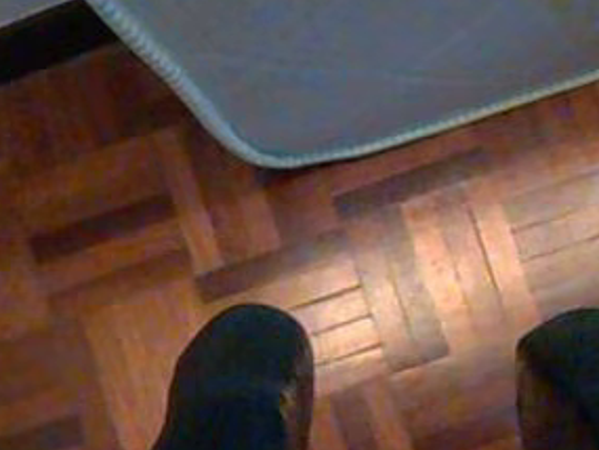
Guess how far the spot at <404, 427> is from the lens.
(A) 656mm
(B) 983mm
(A)
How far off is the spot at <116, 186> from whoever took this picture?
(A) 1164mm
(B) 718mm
(B)
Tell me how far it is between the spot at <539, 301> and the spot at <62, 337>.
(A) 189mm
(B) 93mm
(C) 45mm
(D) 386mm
(D)
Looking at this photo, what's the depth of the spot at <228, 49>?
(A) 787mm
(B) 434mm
(B)
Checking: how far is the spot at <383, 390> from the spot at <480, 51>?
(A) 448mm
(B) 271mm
(B)
